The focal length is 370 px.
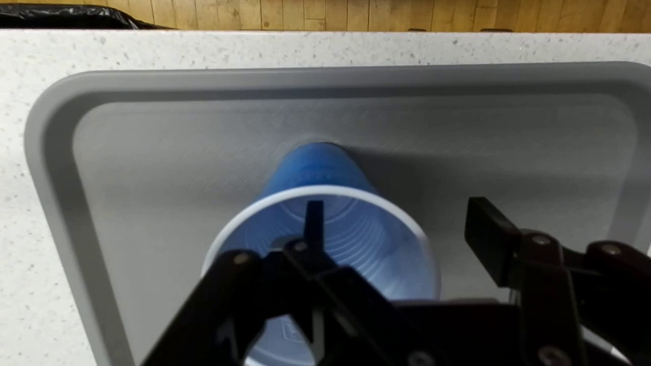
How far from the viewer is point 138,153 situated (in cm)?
24.6

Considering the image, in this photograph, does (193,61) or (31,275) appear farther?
(31,275)

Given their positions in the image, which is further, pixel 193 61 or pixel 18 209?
pixel 18 209

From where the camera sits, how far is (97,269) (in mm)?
275

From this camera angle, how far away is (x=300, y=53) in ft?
0.742

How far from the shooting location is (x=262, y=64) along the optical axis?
229 millimetres

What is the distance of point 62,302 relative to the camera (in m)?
0.294

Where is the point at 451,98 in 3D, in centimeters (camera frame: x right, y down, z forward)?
(7.8, -5.1, 23.6)

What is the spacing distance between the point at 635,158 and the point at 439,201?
13.3 cm

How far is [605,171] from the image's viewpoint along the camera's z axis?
0.256 metres

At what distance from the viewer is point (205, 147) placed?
0.806 feet

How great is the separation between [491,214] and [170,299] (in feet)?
0.828

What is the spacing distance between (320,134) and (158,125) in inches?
4.11

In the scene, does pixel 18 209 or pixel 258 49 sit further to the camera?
pixel 18 209

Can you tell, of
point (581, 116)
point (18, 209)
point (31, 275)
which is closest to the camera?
point (581, 116)

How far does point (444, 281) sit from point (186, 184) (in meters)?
0.206

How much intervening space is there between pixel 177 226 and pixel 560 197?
0.274 meters

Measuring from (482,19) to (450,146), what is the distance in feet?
3.047

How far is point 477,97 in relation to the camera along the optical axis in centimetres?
23.6

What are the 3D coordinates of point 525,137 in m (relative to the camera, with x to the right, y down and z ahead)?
(0.130, -0.027, 0.246)

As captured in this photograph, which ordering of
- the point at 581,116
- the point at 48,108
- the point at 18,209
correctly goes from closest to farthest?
the point at 48,108 < the point at 581,116 < the point at 18,209

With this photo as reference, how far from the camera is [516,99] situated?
0.776ft

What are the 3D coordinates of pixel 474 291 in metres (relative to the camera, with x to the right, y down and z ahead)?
(0.116, 0.089, 0.295)
